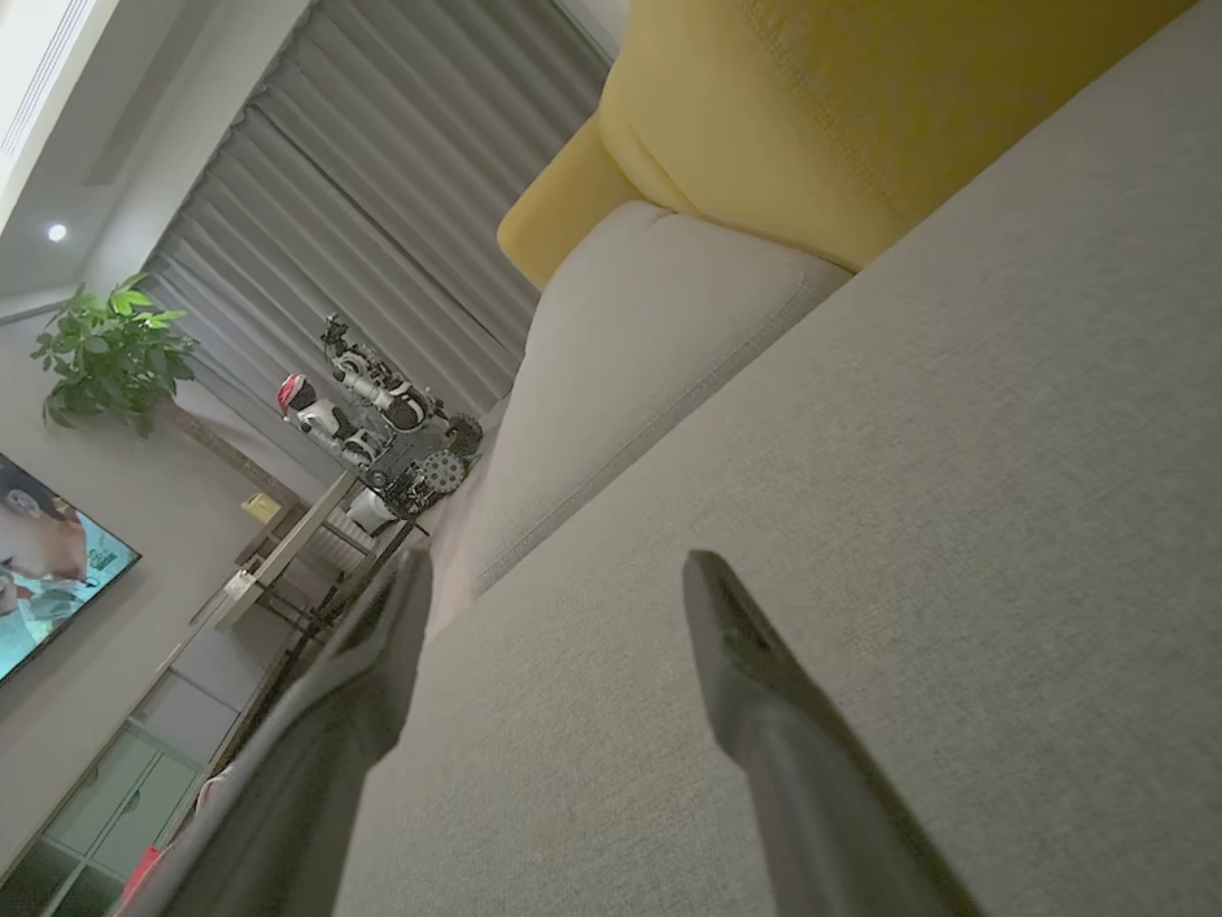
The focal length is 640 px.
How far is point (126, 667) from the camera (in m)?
2.57
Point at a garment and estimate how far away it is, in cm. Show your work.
Pixel: (26, 625)
Endpoints: (12, 574), (59, 626)
Apparent span = sqrt((59 - 12)^2 + (626 - 574)^2) = 70 px
Real span ≈ 26.8 cm
Depth = focal length * real span / apparent span = 640 * 26.8 / 70 = 245.0 cm
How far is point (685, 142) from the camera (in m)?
0.95
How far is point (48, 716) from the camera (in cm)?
224.9
